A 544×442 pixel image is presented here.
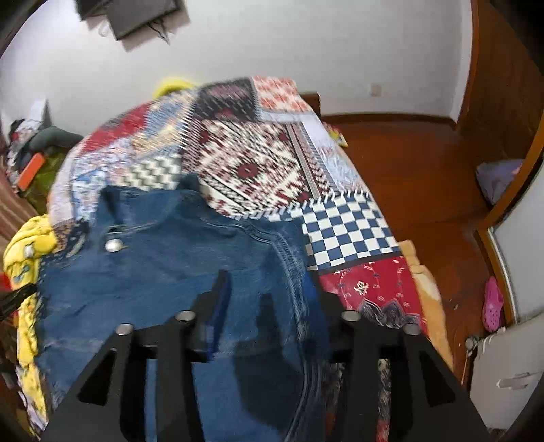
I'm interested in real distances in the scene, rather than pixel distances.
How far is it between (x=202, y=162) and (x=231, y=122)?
0.382 ft

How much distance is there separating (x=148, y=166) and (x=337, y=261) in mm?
341

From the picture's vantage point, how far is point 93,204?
403 mm

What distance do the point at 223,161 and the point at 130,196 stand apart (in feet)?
0.54

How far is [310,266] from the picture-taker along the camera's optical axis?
0.21 m

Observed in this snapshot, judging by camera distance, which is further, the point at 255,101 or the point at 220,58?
the point at 220,58

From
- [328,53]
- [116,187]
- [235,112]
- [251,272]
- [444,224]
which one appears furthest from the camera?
[328,53]

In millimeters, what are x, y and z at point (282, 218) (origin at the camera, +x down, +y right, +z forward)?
(-9, 21, 270)

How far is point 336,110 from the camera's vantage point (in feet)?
3.99

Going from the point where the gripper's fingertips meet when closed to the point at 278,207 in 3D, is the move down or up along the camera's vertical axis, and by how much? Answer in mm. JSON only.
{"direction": "up", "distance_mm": 60}

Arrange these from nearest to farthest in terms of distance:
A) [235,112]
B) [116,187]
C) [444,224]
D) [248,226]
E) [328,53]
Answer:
[248,226] < [116,187] < [235,112] < [444,224] < [328,53]

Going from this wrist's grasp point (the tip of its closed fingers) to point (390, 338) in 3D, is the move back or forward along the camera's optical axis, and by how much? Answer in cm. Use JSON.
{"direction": "back", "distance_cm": 6.8}

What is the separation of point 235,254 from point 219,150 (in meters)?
0.23

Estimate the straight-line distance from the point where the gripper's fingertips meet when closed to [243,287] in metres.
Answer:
0.06

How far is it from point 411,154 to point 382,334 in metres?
1.32

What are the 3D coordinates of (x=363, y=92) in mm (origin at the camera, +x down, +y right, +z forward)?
(-887, 652, 1084)

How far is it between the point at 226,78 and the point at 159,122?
85.3 centimetres

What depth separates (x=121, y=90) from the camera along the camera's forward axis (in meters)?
0.89

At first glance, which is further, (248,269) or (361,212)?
(361,212)

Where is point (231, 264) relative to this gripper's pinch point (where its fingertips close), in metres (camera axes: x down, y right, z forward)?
(0.003, -0.035, 0.074)

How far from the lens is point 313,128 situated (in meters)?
0.39

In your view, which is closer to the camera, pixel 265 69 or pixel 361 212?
pixel 361 212

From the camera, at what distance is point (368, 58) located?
87.2cm

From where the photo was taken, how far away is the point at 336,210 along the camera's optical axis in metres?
0.26

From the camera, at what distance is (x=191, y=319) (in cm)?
7.2

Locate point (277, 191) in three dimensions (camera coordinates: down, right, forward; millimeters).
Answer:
(-48, 17, 303)

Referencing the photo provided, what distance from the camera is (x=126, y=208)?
0.834ft
